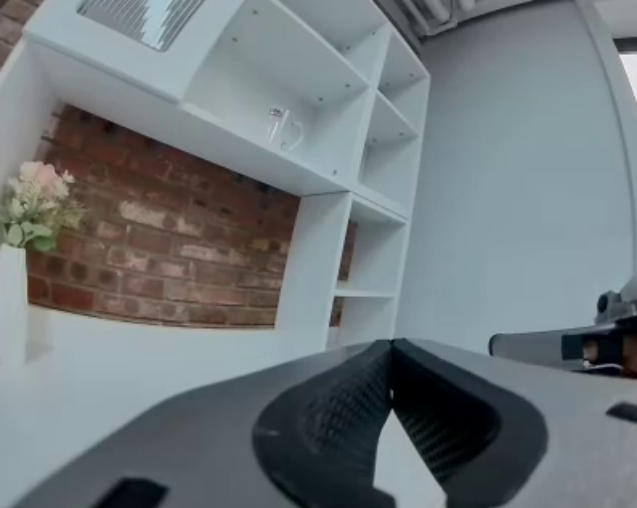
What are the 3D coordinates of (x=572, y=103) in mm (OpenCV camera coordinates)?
(1038, -634, 534)

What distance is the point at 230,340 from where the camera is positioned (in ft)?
2.321

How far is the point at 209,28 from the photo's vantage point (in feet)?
1.055

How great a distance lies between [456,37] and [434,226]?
4.436ft

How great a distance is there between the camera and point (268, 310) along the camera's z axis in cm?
85.5

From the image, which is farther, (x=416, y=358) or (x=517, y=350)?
(x=517, y=350)

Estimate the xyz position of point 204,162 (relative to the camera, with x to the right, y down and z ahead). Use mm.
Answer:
(-335, -249, 667)

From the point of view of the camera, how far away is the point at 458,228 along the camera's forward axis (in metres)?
0.922

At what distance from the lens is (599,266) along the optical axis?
47.4cm

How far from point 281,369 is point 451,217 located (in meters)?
1.072

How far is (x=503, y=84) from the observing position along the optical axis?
791 millimetres

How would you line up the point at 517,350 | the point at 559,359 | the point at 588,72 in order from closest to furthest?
the point at 559,359 → the point at 517,350 → the point at 588,72

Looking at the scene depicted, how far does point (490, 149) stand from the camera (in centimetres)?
83.6

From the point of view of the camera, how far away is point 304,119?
0.749 meters

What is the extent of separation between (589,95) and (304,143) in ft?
4.053

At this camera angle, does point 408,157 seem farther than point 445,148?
No

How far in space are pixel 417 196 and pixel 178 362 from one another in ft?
3.781

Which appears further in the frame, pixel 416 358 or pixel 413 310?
pixel 413 310

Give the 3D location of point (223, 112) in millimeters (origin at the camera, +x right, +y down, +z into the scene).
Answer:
(-277, -372, 607)

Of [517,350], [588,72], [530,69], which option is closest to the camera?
[517,350]

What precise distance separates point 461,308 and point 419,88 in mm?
952

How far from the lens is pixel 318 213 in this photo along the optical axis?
68.7cm

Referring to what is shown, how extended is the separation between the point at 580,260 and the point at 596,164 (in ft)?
1.292
